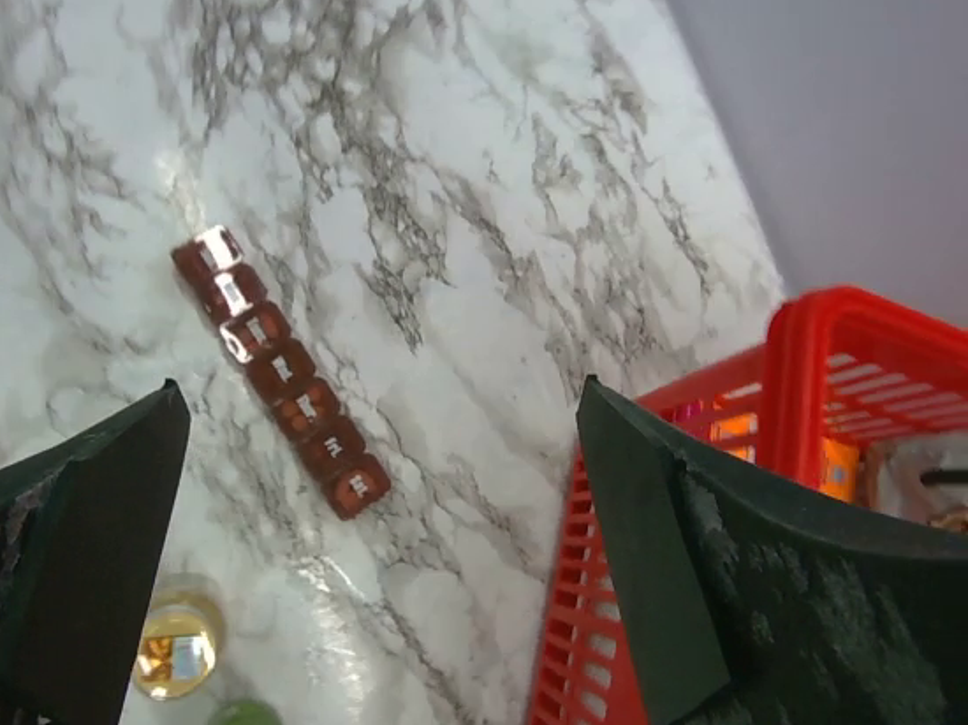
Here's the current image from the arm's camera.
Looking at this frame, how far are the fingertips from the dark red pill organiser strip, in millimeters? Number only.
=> 290
